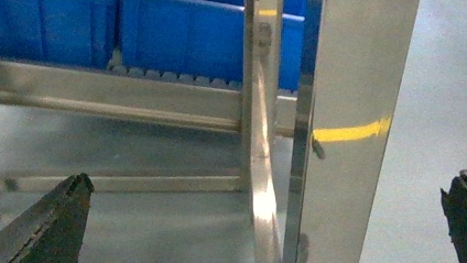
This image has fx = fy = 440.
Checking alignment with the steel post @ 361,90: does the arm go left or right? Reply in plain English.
To reach the steel post @ 361,90, the hand has to go right.
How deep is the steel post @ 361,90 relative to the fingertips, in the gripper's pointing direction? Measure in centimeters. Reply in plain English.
Only counting the approach direction, the steel post @ 361,90 is forward of the fingertip plane by 8.6cm.
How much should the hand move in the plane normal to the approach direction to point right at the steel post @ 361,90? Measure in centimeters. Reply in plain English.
The in-plane displacement from the gripper axis to the steel post @ 361,90 amounts to 4.7cm right and 2.4cm down.
